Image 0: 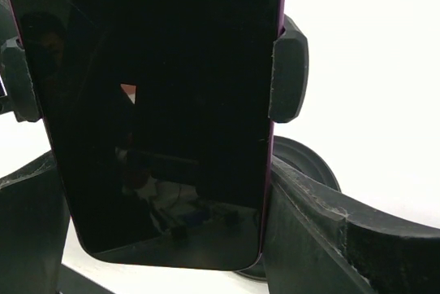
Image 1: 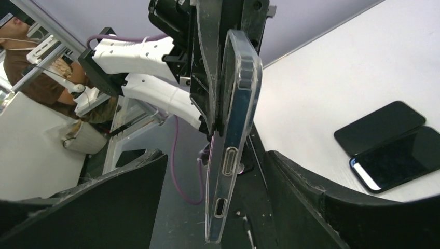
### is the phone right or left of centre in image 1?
right

